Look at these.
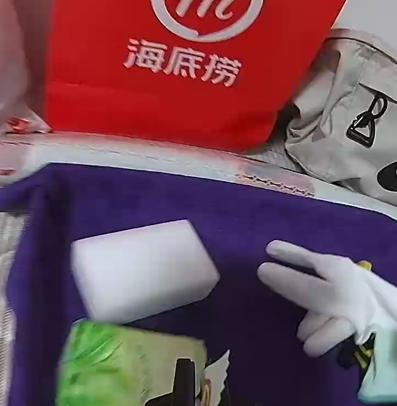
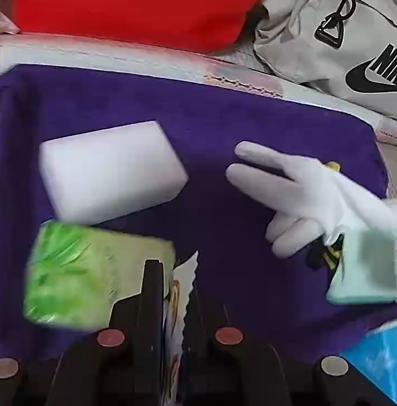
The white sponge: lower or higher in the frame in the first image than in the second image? lower
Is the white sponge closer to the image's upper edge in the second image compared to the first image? yes
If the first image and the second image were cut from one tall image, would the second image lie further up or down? down
